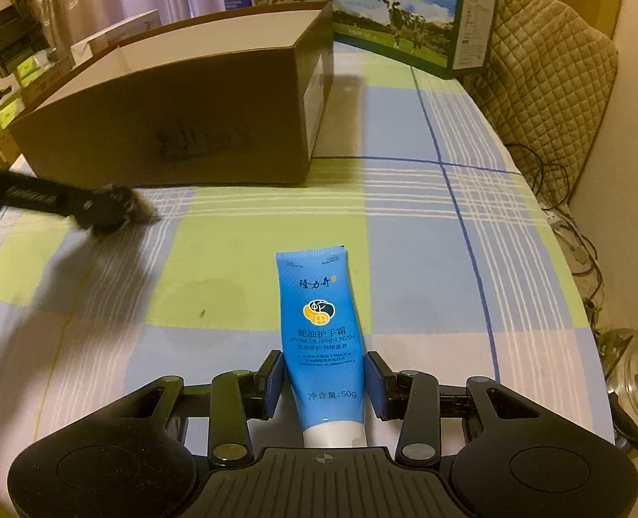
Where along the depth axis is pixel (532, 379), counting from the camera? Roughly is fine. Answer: 6 inches
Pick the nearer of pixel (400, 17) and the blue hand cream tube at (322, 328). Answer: the blue hand cream tube at (322, 328)
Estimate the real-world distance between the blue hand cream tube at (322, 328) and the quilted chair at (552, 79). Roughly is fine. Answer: 30 inches
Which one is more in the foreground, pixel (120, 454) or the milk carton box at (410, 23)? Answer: pixel (120, 454)
